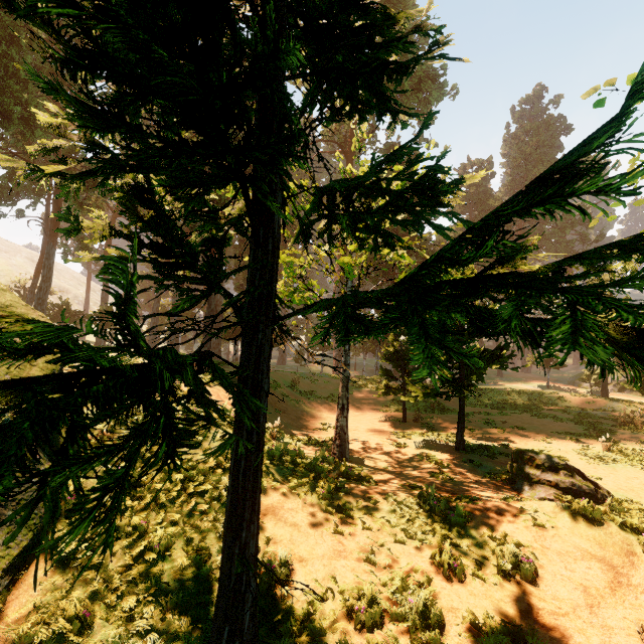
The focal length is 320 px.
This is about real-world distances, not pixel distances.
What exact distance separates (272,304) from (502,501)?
818 centimetres

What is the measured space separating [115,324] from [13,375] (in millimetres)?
5735

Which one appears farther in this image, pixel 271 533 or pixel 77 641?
pixel 271 533

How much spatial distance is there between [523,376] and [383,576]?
5155cm

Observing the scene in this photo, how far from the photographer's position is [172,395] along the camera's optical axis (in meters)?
2.57

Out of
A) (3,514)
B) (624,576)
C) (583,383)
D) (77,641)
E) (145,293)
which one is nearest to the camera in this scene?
(77,641)

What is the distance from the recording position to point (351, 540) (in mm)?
6605

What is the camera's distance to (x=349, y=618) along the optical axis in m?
4.87

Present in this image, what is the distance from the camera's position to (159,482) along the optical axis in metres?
6.62

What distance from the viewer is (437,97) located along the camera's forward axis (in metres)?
31.8

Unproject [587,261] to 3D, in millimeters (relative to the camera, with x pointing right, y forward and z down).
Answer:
(1800, 2186, -413)

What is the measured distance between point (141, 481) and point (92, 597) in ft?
6.93

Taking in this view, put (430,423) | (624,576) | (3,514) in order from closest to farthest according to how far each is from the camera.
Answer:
(3,514) < (624,576) < (430,423)

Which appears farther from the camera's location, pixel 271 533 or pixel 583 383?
pixel 583 383

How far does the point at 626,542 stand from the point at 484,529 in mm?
2524

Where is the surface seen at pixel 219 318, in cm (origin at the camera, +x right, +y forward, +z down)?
(-1036, 3266, -36)

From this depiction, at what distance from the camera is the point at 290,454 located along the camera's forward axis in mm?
10047

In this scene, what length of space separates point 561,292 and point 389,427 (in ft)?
59.2

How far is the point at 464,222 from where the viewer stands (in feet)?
16.6

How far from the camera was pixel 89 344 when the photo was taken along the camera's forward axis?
7.45 ft

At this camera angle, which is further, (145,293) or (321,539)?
(145,293)

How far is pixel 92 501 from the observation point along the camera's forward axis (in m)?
1.30

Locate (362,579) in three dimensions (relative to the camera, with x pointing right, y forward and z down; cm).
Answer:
(72, 570, 455)
